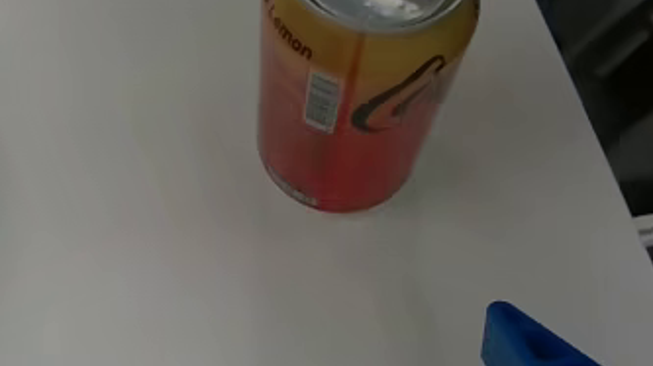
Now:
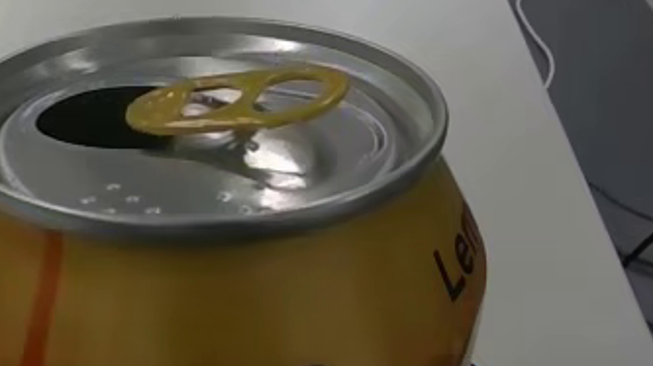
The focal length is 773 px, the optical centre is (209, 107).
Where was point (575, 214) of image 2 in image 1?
out of view
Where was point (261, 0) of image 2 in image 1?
out of view
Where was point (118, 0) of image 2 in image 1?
out of view
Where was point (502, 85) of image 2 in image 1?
out of view
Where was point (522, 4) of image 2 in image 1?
out of view
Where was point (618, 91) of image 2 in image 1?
out of view
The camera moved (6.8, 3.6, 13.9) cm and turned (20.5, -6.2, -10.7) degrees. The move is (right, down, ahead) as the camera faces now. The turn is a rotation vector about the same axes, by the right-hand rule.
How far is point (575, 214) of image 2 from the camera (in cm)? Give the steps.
In image 1: out of view, so can't triangulate
Depth by eye ≈ 25.2 cm
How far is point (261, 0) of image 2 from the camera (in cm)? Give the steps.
In image 1: out of view, so can't triangulate
Depth by eye ≈ 35.2 cm
